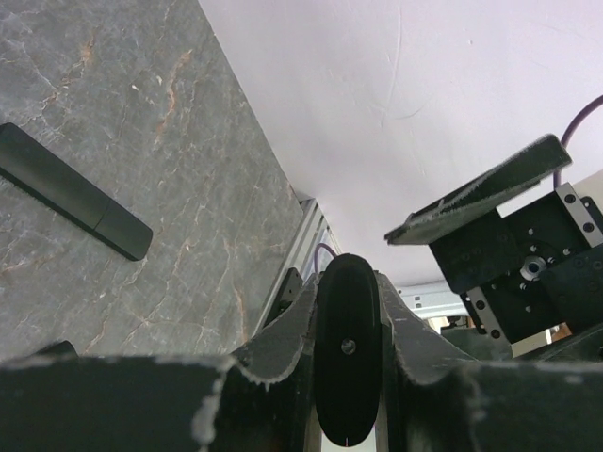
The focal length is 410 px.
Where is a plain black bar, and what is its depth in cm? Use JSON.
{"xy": [11, 153], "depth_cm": 30.0}
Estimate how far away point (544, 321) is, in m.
0.246
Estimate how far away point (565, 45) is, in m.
0.631
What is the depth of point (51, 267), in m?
0.321
